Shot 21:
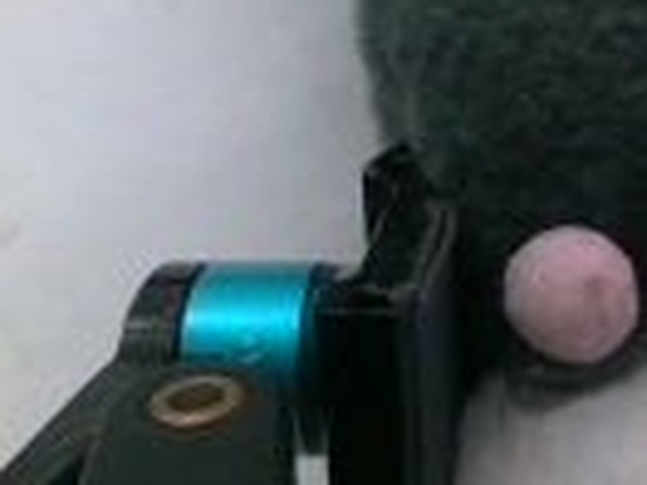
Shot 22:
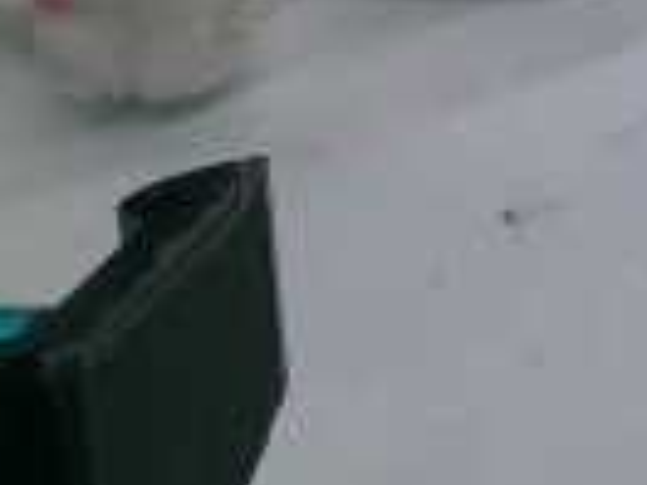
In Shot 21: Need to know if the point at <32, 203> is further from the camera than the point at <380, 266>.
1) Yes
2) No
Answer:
1
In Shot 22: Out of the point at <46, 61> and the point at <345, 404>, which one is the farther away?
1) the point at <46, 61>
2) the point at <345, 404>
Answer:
1
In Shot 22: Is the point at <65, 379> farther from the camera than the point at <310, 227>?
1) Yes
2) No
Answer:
2
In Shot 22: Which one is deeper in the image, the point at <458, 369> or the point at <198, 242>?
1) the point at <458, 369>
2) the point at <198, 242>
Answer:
1
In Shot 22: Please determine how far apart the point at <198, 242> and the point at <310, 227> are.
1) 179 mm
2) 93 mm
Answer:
1
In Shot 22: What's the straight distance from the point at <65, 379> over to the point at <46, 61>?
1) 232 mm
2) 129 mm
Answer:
1
